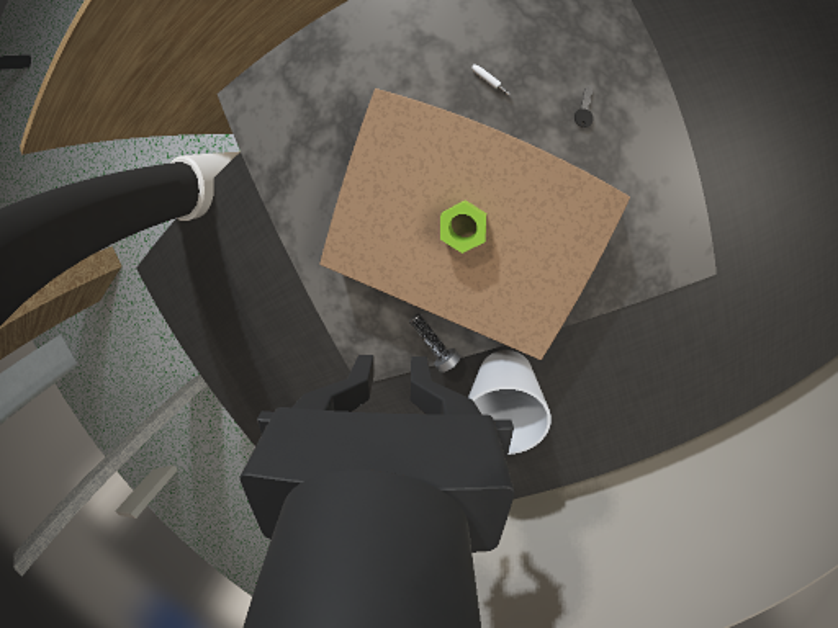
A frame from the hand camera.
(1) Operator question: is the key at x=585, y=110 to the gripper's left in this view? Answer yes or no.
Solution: No
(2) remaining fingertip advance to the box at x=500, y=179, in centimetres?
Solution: 15.4 cm
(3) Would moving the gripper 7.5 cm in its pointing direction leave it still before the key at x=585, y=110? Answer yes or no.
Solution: Yes
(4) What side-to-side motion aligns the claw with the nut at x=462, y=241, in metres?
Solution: 0.052 m right
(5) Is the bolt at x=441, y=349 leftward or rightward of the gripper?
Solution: Right
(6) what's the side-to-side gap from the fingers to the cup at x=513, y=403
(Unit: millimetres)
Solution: 128 mm right
